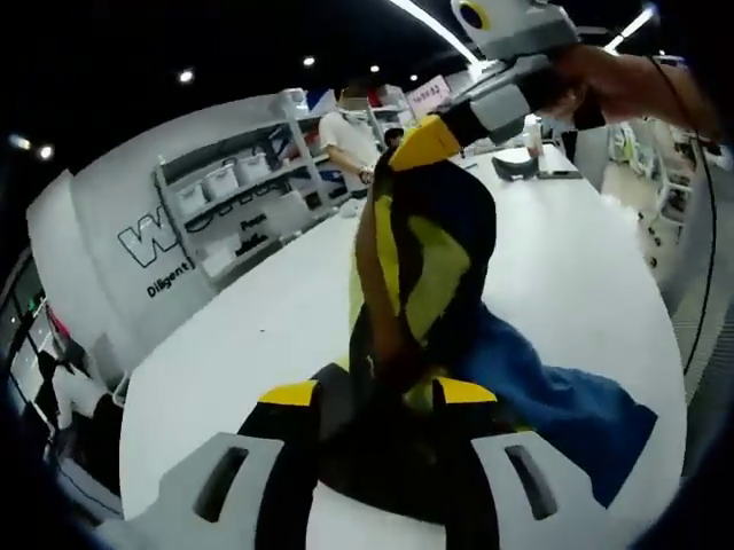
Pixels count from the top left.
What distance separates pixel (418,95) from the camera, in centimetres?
Roughly 177.2 cm.

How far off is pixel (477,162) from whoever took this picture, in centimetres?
Its depth is about 125.5 cm.

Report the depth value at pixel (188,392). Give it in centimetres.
It's about 30.9 cm away.

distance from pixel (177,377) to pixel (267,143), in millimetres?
Straight line: 3089 mm.

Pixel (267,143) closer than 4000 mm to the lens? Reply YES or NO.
YES

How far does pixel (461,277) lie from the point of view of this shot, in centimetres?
16.5 cm, roughly.

